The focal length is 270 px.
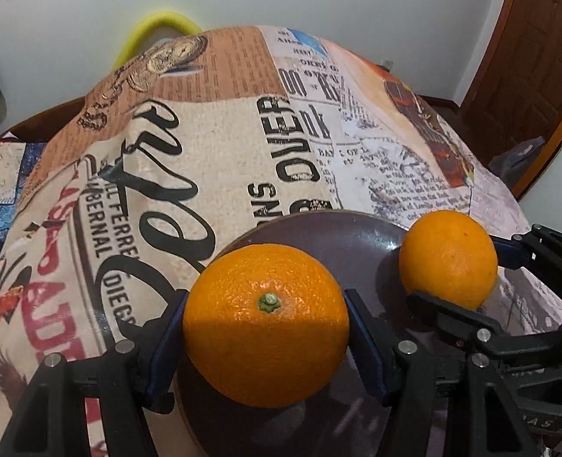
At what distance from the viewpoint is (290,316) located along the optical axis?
0.084 metres

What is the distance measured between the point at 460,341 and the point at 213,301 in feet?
0.353

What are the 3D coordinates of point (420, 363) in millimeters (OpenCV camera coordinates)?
(43, 41, 66)

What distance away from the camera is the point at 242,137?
24.3 cm

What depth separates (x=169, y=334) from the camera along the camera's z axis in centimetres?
8.0

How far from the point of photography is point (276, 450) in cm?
9.8

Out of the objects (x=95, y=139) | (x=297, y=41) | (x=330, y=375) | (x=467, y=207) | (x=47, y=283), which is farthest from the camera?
(x=297, y=41)

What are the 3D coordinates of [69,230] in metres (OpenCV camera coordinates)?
(-0.146, 0.002, 0.143)

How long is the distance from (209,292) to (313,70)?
363 mm

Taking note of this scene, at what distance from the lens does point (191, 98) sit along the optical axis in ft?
0.854

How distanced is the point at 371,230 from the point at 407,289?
0.208 feet

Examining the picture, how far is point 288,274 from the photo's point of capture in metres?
0.093

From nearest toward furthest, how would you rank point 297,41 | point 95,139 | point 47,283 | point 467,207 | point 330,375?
point 330,375 → point 47,283 → point 467,207 → point 95,139 → point 297,41

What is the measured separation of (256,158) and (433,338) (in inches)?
7.94

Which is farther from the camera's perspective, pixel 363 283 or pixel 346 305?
pixel 363 283

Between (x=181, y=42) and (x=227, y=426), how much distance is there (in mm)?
469

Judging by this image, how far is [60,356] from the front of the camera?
0.057m

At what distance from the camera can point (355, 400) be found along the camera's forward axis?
0.400 feet

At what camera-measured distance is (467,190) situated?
0.842 feet

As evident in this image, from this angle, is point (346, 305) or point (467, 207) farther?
point (467, 207)

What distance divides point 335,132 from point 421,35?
1.646 m

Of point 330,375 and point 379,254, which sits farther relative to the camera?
point 379,254

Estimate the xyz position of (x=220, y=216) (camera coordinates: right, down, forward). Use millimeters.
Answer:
(-46, -9, 199)
